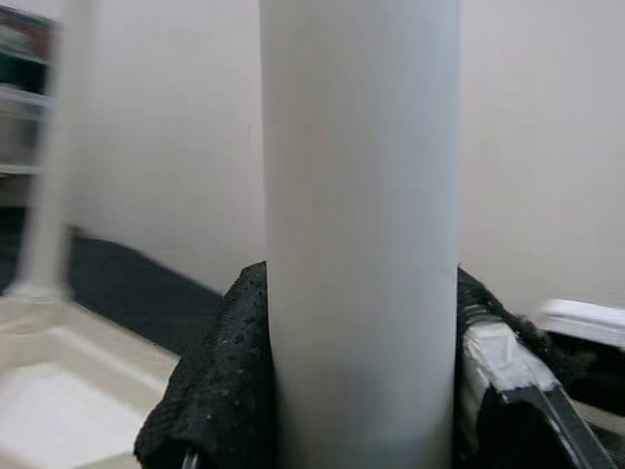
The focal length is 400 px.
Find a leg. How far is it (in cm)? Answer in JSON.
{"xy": [359, 245], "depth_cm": 5.7}
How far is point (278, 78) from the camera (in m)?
0.060
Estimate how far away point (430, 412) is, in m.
0.062
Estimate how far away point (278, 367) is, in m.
0.064
